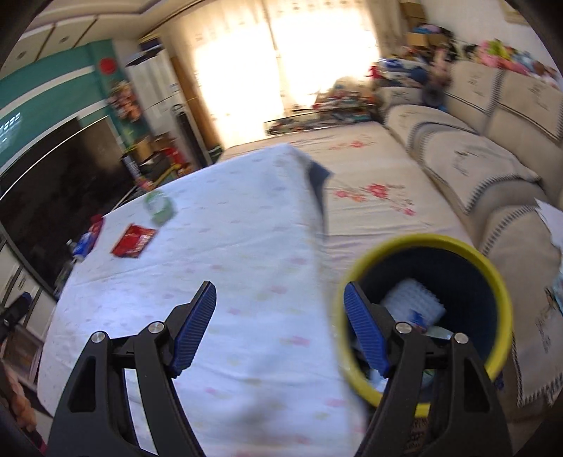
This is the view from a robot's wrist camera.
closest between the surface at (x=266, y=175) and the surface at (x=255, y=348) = surface at (x=255, y=348)
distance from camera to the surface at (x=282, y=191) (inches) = 12.9
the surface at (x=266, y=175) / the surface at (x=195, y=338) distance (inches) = 12.6
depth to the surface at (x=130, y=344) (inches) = 2.4
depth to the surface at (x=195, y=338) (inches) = 3.1
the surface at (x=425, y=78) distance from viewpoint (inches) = 50.4
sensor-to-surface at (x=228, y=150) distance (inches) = 103.6
